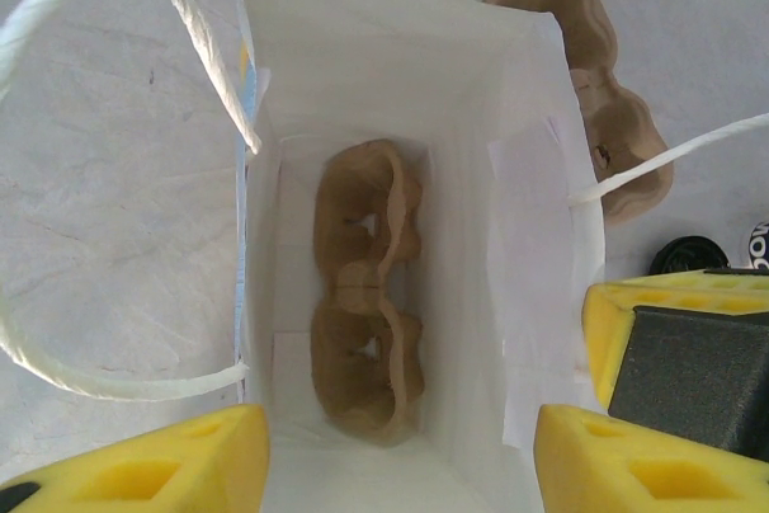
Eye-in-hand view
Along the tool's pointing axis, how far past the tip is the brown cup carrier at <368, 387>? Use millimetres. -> 228 mm.
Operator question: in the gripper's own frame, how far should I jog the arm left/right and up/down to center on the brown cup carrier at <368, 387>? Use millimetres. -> Left: 24 mm / down: 197 mm.
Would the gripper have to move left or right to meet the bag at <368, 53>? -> Left.
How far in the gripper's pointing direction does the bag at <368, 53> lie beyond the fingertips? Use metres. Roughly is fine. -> 0.18 m.
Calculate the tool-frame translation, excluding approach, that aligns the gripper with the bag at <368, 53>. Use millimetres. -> Left: 15 mm / up: 49 mm.
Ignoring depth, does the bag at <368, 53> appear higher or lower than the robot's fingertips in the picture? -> Higher.
